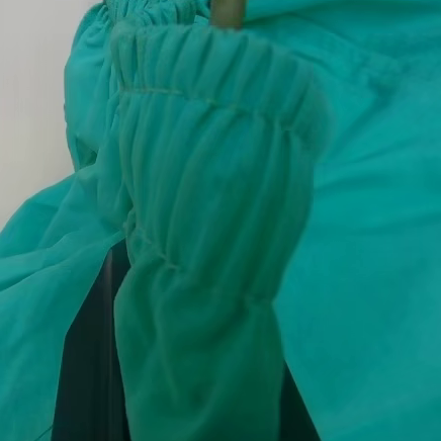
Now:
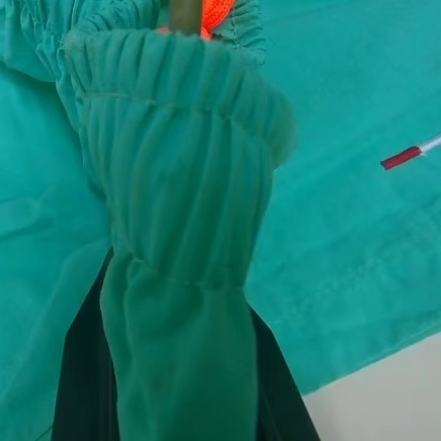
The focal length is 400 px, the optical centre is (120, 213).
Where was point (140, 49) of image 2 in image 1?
moved
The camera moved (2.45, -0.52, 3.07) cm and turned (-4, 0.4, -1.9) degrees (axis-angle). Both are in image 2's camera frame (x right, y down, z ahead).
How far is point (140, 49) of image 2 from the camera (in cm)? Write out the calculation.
Same point in image 1: it moved, so can't triangulate
Depth by eye: about 6.0 cm
